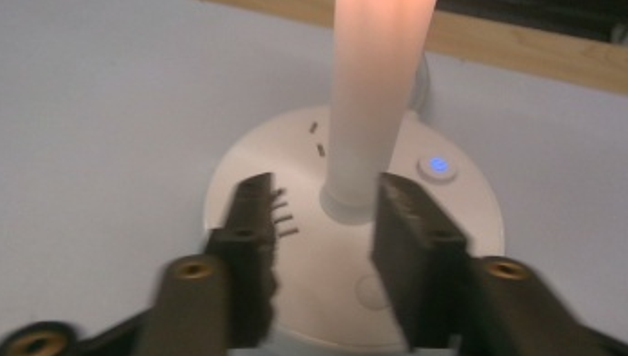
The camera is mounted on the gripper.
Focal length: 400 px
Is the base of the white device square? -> No, it's round.
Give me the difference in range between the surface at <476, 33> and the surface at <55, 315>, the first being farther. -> roughly 7.3in
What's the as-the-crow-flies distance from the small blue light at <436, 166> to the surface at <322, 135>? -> roughly 2.0in
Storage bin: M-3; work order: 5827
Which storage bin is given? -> The storage bin is M-3.
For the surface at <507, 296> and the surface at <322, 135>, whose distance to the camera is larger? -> the surface at <322, 135>
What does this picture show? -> Dark gripper jaws are in front of a white device with a round base and an upright column, standing on a pale surface.
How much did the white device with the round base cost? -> The photo can't tell that.
